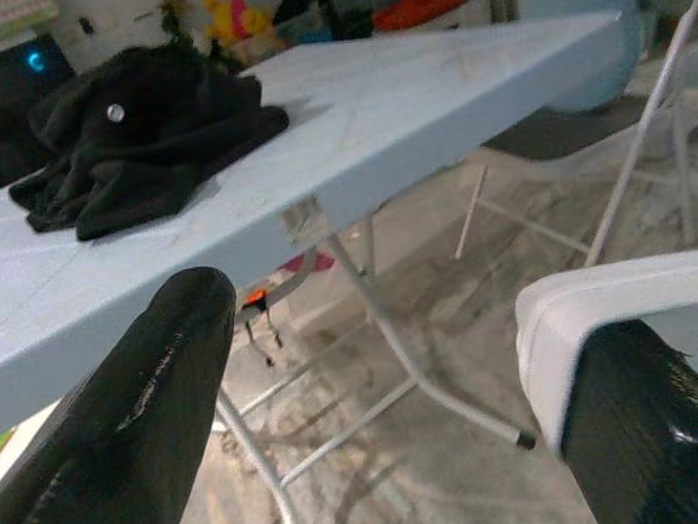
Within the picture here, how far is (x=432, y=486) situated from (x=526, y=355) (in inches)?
34.90

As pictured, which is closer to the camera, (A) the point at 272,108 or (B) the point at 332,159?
(B) the point at 332,159

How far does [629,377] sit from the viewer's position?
0.226 ft

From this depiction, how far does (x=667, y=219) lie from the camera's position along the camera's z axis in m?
1.187

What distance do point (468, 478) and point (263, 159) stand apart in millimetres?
730

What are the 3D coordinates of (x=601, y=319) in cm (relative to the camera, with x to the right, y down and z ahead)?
(4.3, 1.0, 7.7)

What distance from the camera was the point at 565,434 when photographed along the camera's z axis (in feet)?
0.260

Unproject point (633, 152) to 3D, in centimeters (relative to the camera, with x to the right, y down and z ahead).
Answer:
(55.3, -21.3, 88.6)

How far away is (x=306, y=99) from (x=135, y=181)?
0.853 ft

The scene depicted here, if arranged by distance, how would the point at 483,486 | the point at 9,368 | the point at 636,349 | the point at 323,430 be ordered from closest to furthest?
the point at 636,349, the point at 9,368, the point at 483,486, the point at 323,430

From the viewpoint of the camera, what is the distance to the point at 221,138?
17.23 inches

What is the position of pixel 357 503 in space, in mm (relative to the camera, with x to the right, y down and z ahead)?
(17, 471, 887)

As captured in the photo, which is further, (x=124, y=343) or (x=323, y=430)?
(x=323, y=430)

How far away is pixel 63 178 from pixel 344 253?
1.650 ft

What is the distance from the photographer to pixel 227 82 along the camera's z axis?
467mm

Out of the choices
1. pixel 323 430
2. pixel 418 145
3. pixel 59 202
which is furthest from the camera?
pixel 323 430

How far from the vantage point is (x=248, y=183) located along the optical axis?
0.382 metres

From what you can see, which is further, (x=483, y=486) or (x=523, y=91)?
(x=483, y=486)

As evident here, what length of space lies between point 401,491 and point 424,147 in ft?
2.418

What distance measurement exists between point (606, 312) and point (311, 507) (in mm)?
965

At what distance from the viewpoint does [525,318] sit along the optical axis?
0.309 ft

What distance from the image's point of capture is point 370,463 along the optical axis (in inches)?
36.89

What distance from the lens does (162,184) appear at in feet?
1.249
